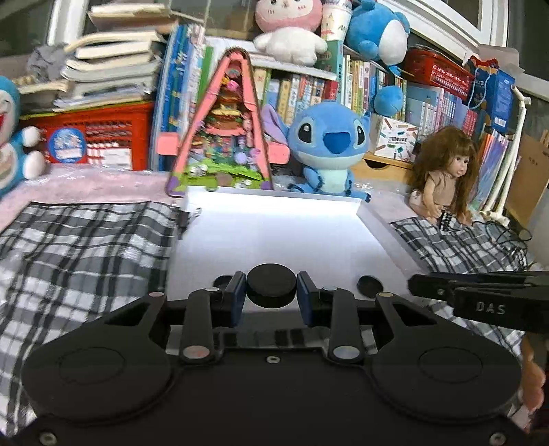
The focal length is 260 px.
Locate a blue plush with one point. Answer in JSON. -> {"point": [330, 144]}
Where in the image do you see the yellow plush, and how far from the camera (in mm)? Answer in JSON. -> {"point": null, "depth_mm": null}
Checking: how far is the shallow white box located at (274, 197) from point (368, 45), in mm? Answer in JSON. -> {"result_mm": 414}
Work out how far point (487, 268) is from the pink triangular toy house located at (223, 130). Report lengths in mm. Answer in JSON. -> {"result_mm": 546}
